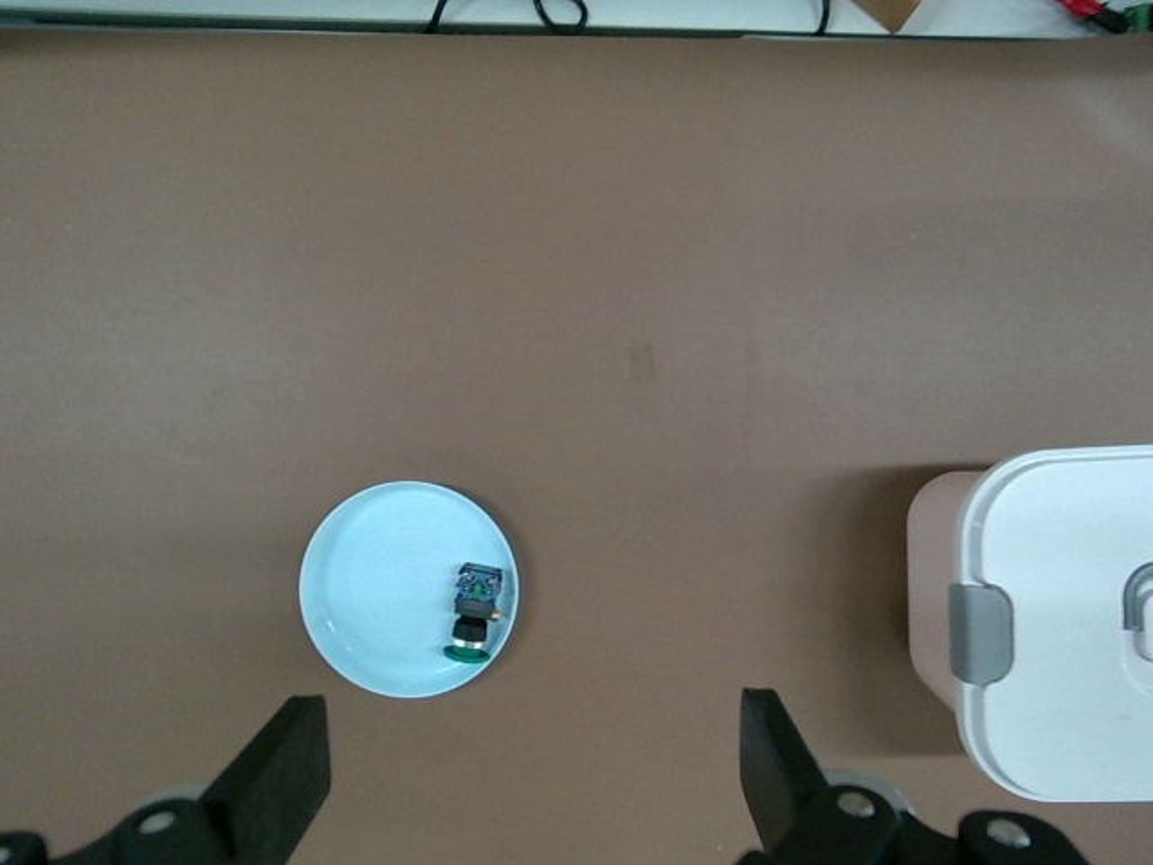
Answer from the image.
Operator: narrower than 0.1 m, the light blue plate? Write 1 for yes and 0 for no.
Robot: 0
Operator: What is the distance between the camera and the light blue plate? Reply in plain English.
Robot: The distance from the camera to the light blue plate is 0.604 m.
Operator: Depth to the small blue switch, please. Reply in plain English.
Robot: The distance from the camera to the small blue switch is 0.576 m.
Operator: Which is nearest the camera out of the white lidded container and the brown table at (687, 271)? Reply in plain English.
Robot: Of the white lidded container and the brown table, the camera is closer to the white lidded container.
